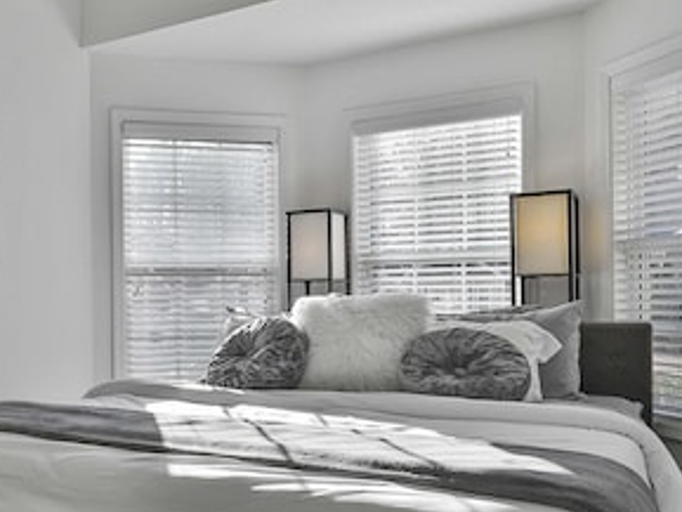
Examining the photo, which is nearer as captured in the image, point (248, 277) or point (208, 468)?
point (208, 468)

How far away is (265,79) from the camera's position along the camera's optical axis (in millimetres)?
4688

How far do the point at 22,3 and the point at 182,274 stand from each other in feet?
5.45

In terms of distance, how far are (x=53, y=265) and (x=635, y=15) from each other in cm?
300

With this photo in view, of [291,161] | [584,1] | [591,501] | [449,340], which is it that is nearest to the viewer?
[591,501]

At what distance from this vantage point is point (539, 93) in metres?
4.19

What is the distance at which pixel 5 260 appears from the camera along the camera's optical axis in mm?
3531

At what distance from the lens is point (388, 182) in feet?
14.9

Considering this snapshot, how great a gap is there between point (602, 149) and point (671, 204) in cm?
48

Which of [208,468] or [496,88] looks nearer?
[208,468]

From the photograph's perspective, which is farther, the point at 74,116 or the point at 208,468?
the point at 74,116

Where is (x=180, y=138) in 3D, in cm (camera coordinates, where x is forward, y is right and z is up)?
(444, -94, 68)

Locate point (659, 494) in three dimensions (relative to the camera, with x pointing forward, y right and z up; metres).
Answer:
(2.38, 0.91, -0.70)

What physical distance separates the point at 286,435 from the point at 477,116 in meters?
2.64

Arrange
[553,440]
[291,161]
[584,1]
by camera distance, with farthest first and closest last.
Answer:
[291,161] → [584,1] → [553,440]

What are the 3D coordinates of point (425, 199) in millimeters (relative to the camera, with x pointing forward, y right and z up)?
(4451, 449, 309)

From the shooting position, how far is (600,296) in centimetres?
394

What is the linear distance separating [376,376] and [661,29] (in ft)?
6.42

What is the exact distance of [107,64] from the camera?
4285mm

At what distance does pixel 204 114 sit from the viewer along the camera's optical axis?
4.52 m

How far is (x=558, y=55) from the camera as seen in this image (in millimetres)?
4165

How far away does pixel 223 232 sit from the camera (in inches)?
179

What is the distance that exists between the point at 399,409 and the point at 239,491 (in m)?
1.07
